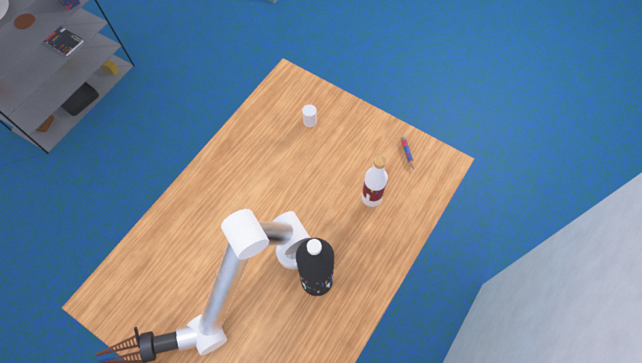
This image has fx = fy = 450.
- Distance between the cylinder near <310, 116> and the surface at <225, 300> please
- ~0.62 metres
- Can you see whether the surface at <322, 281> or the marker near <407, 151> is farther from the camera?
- the marker near <407, 151>
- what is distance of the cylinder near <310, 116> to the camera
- ~1.38 metres
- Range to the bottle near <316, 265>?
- ~0.98 metres
